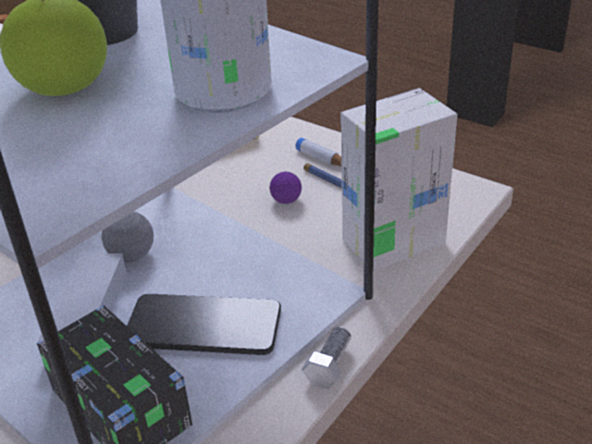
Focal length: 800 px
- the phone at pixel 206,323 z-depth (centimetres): 80
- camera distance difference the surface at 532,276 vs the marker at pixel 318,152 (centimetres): 110
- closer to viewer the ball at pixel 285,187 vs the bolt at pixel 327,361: bolt
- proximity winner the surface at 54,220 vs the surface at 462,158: surface at 54,220
